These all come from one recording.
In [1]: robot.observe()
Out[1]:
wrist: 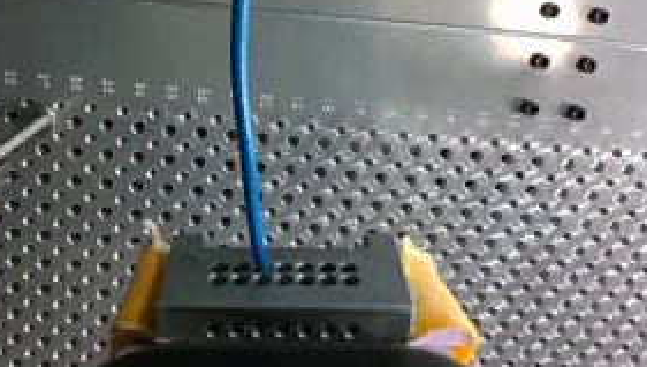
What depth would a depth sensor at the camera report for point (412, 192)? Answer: Approx. 46.4 centimeters.
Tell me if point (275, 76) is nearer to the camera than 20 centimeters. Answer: No.
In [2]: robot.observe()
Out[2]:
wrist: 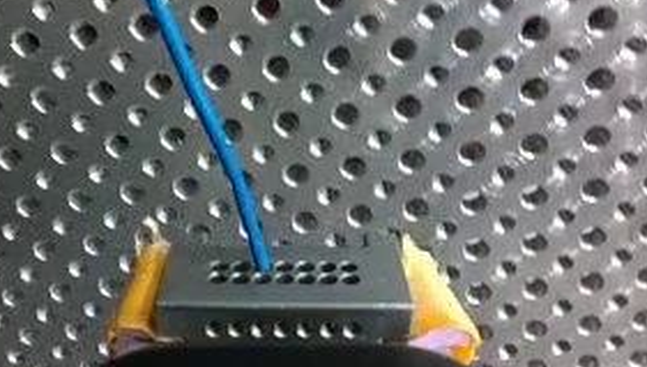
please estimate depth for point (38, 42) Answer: Approx. 22.7 centimeters.
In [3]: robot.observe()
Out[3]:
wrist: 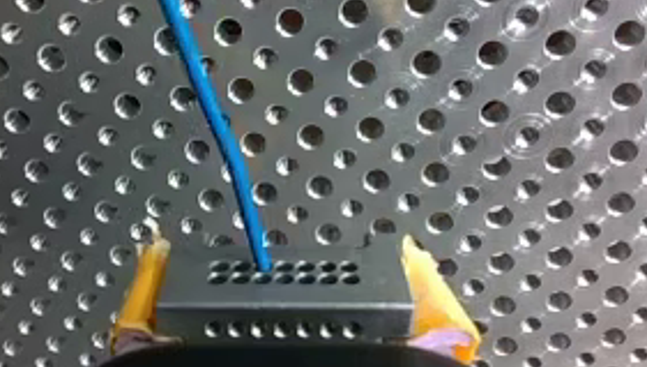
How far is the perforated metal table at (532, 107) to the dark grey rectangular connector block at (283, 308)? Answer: Approx. 15.1 centimeters.
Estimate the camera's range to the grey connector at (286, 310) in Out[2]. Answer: Approx. 10.6 centimeters.
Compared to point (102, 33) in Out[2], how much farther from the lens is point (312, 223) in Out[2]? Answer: Approx. 3.8 centimeters.
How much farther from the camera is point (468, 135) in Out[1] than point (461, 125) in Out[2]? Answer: 21.9 centimeters.
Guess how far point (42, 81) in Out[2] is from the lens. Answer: Approx. 22.7 centimeters.
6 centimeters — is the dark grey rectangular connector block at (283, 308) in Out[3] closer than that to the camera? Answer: No.
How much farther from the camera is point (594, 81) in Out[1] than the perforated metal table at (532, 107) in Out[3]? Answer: 22.0 centimeters.
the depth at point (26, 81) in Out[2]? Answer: Approx. 22.7 centimeters.
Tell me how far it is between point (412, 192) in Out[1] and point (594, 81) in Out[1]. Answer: Approx. 13.2 centimeters.
